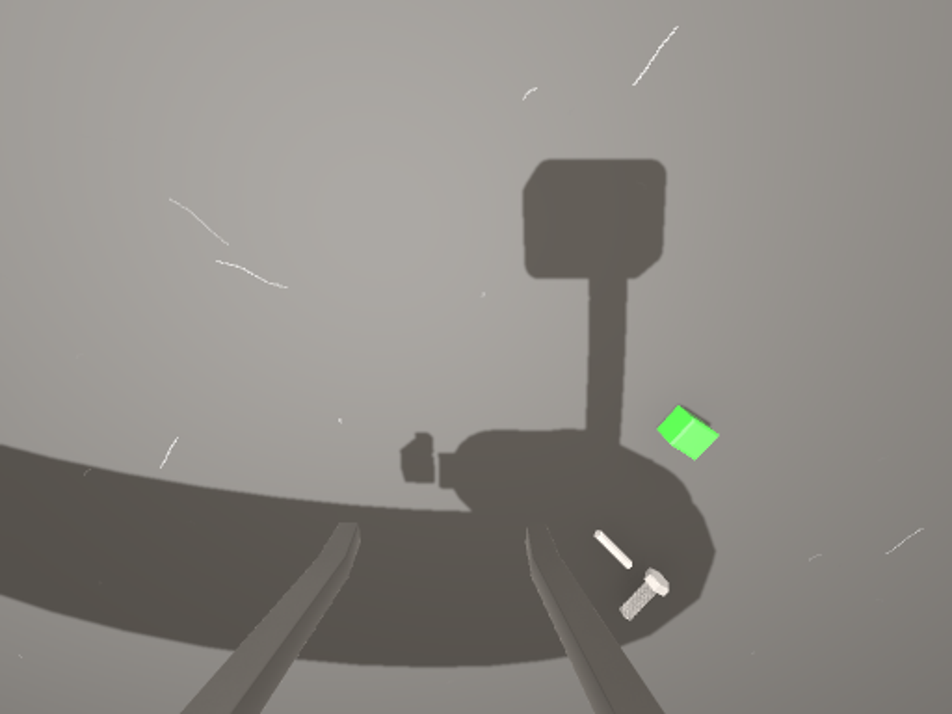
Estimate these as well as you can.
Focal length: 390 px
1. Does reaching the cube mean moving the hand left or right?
right
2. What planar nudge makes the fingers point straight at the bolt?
139 mm right, then 136 mm down
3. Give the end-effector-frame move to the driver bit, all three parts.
112 mm right, then 101 mm down, then 93 mm forward
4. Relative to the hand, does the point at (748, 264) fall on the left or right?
right
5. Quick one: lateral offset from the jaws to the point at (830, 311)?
222 mm right
